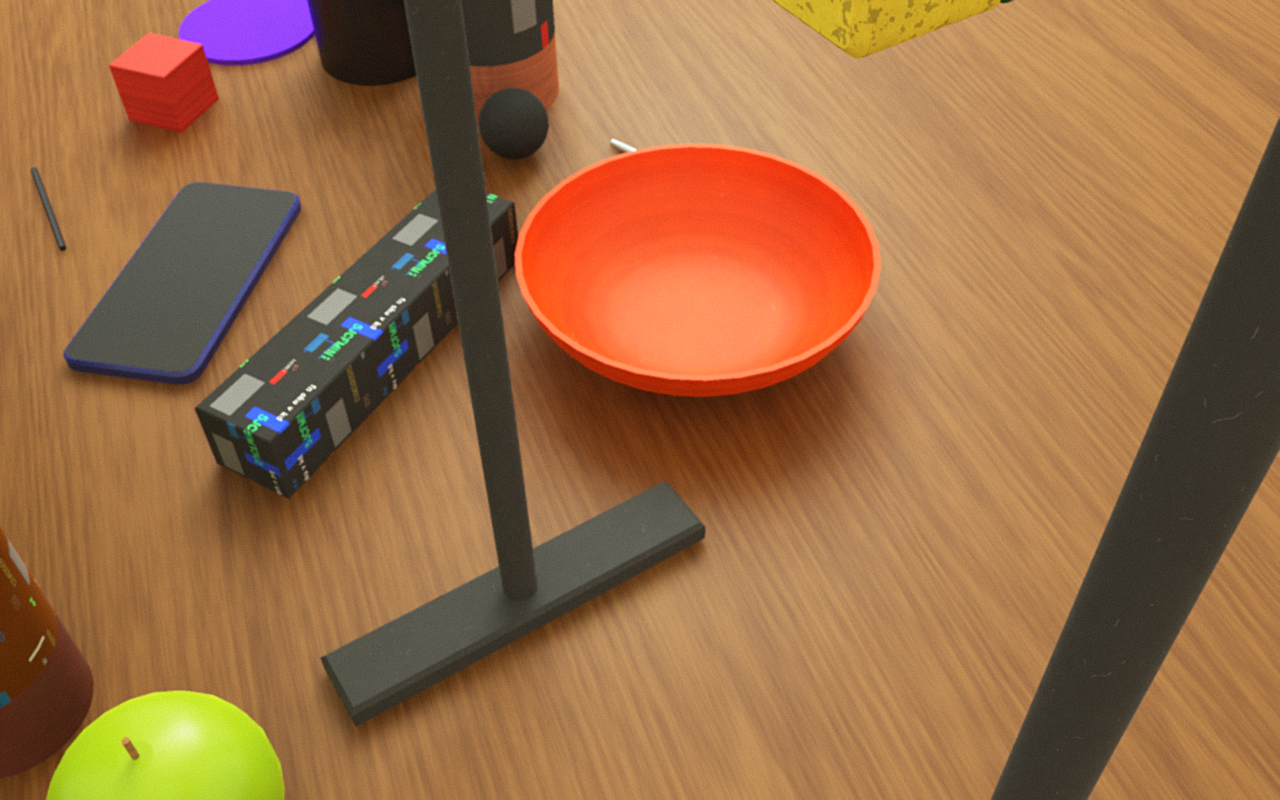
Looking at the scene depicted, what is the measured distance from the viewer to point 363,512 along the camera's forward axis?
538 mm

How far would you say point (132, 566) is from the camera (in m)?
0.52

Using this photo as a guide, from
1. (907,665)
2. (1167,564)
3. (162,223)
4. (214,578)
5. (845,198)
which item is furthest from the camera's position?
(162,223)

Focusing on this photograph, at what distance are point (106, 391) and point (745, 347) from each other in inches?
12.07

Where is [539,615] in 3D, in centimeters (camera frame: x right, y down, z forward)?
(-4.0, 8.5, 48.8)

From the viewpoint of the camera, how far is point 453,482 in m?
0.55

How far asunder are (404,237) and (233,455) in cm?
13.7

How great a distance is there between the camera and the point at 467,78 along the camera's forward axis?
0.32 metres

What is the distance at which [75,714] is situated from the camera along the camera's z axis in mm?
465

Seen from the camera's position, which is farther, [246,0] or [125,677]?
[246,0]

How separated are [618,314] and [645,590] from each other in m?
0.16

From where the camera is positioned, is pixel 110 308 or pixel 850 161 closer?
pixel 110 308

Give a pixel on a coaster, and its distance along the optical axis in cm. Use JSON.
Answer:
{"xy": [248, 29], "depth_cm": 81.0}

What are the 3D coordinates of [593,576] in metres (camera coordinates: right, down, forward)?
(-0.019, 0.071, 0.498)

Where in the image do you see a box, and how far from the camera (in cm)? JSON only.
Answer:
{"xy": [343, 352], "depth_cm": 55.1}

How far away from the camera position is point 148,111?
2.408ft

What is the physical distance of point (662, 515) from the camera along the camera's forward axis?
0.52 metres

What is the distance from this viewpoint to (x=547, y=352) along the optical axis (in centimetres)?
60.4

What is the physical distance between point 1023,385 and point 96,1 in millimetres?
667
